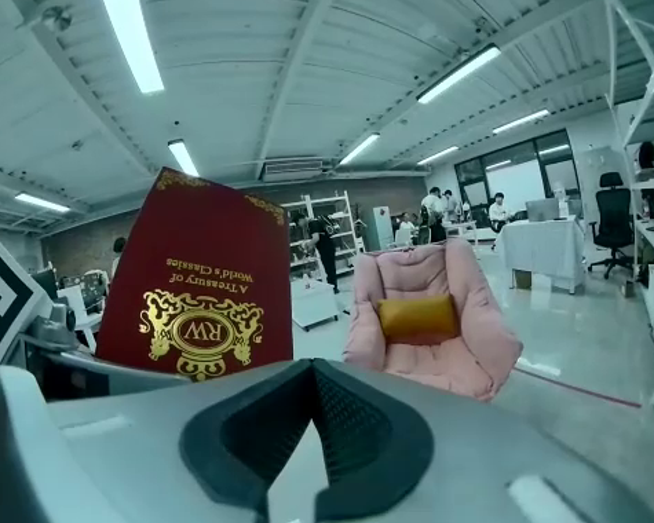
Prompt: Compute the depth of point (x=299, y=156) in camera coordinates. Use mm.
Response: 4139

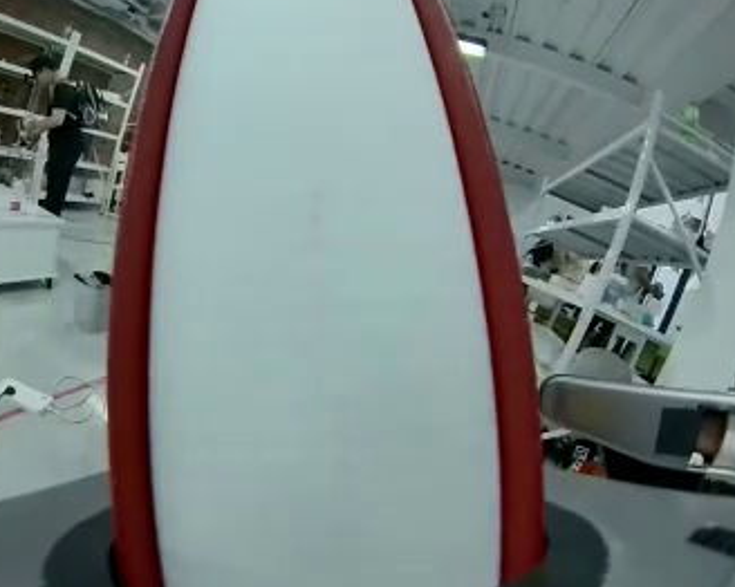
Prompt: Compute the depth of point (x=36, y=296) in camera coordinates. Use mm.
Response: 1407

